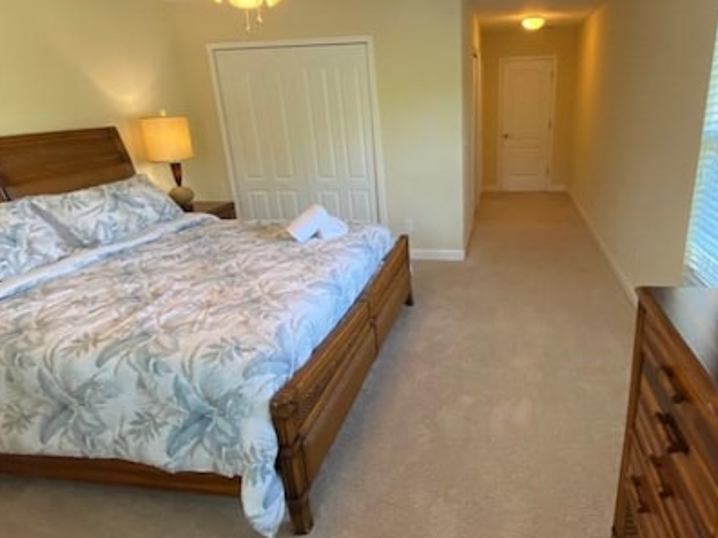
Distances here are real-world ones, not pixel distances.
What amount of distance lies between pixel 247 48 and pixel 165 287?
3007 millimetres

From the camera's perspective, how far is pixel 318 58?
4.45 meters

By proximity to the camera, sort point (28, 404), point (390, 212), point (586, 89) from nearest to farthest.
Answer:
point (28, 404)
point (390, 212)
point (586, 89)

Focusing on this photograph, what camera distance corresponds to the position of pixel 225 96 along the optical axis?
482 centimetres

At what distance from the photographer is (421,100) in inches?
168

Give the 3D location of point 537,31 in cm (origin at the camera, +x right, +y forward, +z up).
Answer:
(262, 676, 347)

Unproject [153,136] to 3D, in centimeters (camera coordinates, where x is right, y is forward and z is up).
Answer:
(-154, 408, 103)

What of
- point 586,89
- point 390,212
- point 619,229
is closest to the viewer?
point 619,229

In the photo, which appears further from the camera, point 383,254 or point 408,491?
point 383,254

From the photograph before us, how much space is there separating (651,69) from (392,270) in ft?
7.41

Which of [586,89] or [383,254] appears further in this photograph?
[586,89]

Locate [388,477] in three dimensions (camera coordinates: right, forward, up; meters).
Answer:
(0.14, 2.08, -0.86)

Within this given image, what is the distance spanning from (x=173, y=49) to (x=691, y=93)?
4.25 metres

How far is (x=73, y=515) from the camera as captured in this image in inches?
83.9

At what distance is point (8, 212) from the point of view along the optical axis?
2.93m

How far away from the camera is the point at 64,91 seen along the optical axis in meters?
3.71

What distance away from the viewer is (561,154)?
287 inches

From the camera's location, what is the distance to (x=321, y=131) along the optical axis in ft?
15.4

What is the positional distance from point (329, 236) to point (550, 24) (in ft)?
17.9

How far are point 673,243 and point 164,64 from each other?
434 cm

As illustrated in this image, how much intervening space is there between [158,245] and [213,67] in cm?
231

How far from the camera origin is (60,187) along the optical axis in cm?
352
